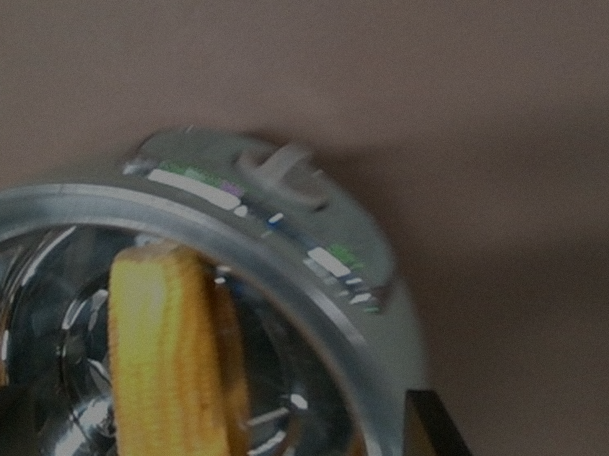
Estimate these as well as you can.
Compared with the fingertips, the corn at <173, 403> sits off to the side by 29mm left.
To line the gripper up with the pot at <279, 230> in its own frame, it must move 32mm up.
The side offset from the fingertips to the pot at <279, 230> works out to 16mm right.
